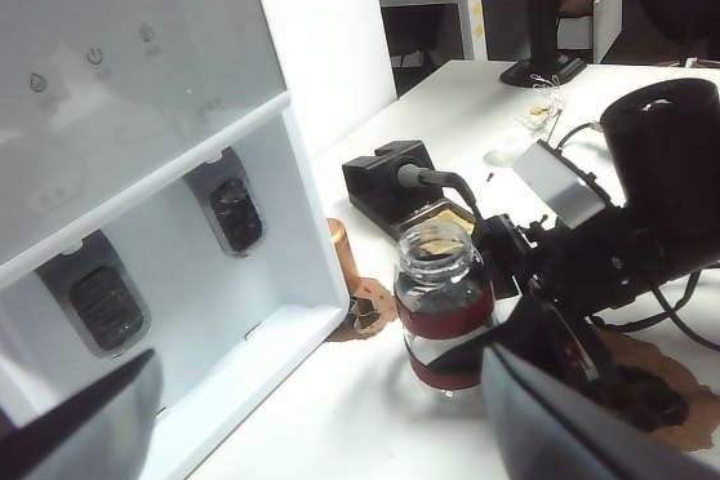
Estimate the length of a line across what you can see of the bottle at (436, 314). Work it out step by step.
Physical size ≈ 5.8 cm
Opposite edges: (403, 321), (494, 302)
Size in pixels = √((494 − 403)² + (321 − 302)²) = 93 px
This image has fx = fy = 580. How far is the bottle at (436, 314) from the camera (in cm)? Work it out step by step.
Distance from the camera = focal length × physical size / size in pixels = 580 × 5.8 / 93 = 36.2 cm
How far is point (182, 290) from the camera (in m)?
0.433
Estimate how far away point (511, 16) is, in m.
1.449
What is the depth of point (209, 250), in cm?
44.1
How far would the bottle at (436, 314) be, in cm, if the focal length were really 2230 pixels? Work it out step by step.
Distance from the camera = focal length × physical size / size in pixels = 2230 × 5.8 / 93 = 139.1 cm
